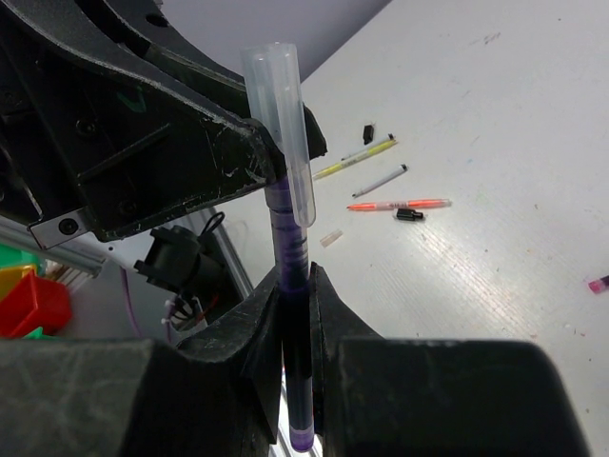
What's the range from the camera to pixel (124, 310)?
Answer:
Roughly 0.714 m from the viewpoint.
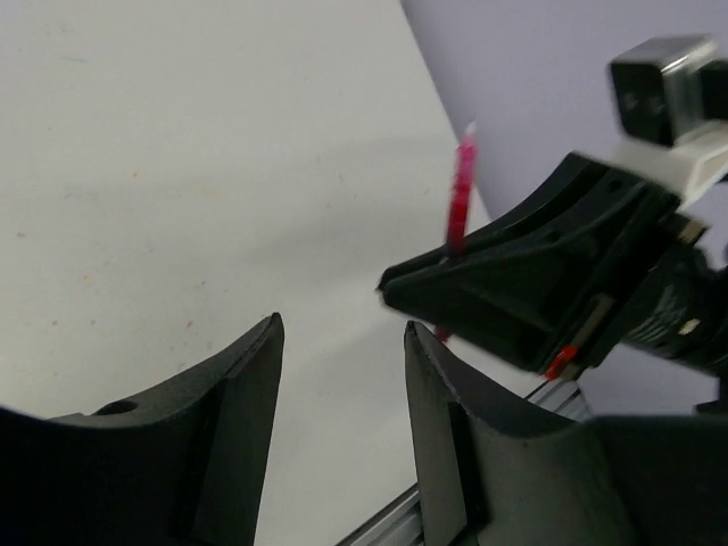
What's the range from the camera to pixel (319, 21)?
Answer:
Roughly 0.633 m from the viewpoint.
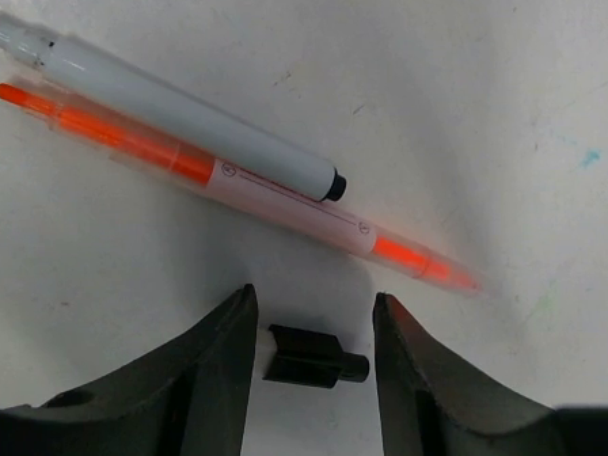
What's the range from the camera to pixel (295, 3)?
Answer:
Roughly 0.119 m from the viewpoint.
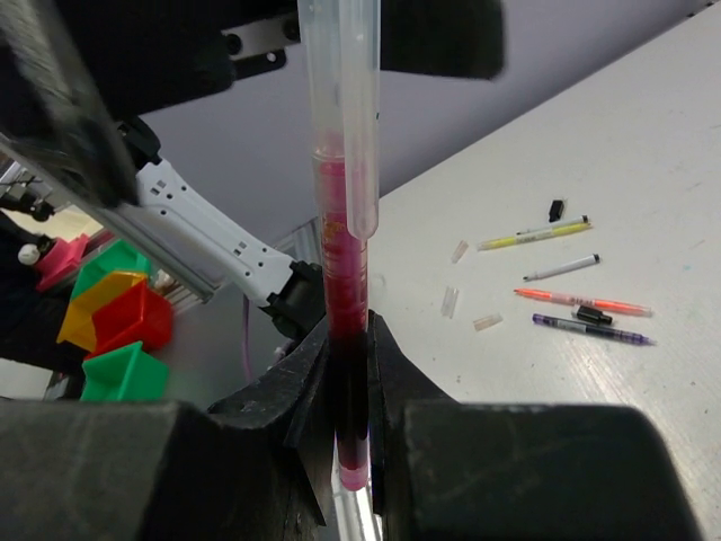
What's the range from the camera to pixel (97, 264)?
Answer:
Roughly 1.090 m from the viewpoint.
